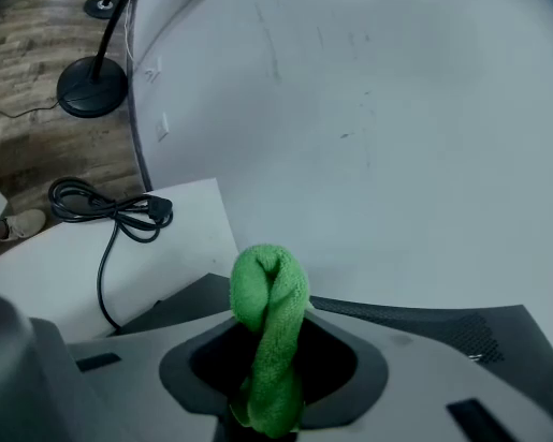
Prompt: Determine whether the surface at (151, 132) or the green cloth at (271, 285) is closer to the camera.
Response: The green cloth at (271, 285).

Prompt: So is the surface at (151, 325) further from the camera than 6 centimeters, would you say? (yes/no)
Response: Yes.

